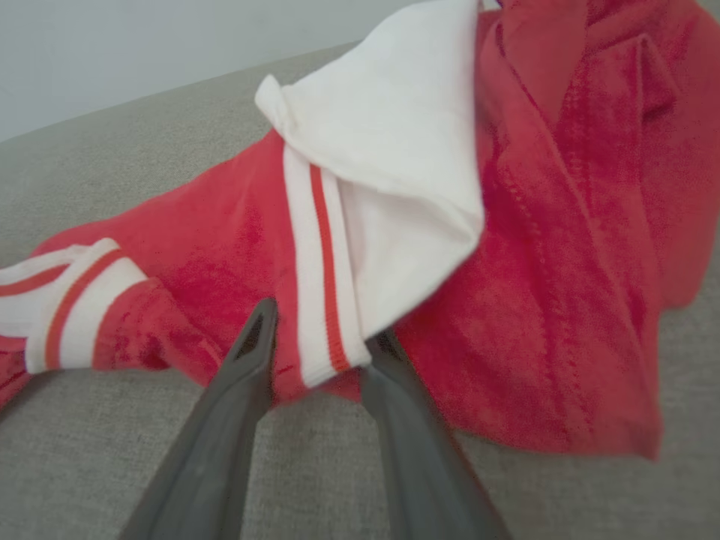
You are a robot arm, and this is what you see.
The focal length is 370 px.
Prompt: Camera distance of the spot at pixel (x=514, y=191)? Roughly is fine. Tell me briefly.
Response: 11 cm, roughly.

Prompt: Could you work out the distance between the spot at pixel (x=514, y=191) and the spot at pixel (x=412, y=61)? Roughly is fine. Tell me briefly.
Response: About 6 cm, straight-line.

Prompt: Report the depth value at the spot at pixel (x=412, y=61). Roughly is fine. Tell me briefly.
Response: Its depth is about 13 cm.

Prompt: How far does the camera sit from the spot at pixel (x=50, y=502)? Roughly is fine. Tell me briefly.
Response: Looks like 11 cm.

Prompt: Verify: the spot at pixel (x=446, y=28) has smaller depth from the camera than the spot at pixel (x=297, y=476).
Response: no

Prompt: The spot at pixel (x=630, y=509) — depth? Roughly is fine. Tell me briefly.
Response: About 8 cm from the camera.

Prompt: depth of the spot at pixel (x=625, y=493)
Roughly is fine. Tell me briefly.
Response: Maybe 8 cm.

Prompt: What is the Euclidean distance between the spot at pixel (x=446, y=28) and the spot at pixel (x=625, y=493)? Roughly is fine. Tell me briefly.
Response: Roughly 14 cm.

